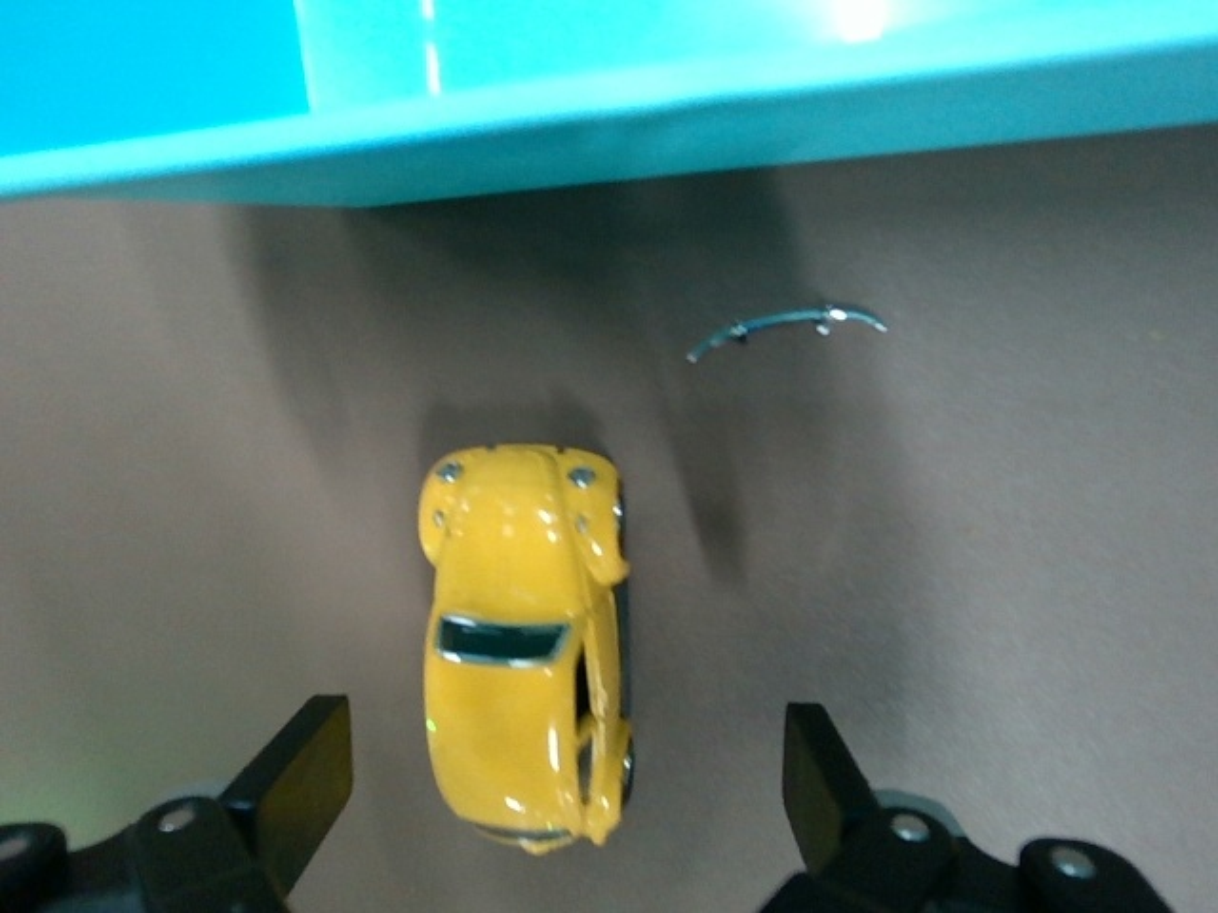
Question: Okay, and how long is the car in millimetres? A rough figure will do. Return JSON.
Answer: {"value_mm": 102}

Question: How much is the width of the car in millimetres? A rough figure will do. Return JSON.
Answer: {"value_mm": 51}

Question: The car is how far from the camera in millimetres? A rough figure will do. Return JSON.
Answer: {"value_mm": 165}

